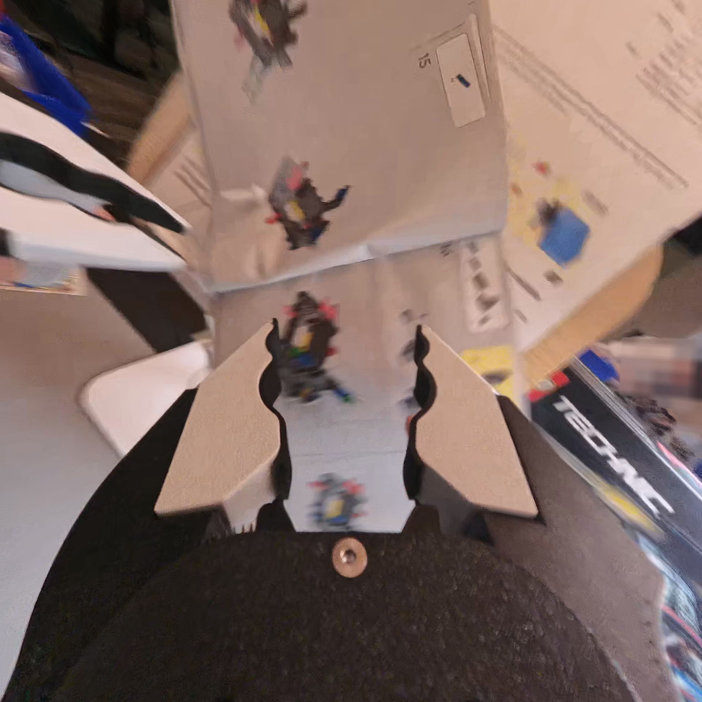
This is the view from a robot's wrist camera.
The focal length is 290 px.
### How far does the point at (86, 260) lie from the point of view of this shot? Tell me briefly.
Somewhere near 132 mm.

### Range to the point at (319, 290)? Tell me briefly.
187 mm or so.

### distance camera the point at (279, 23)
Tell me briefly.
Roughly 175 mm.

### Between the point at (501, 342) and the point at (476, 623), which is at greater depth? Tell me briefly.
That would be the point at (501, 342).

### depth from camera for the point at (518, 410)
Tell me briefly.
I'd estimate 84 mm.

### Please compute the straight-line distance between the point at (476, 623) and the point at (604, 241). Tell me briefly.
Around 203 mm.

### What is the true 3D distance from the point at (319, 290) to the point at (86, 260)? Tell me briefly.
That's roughly 113 mm.

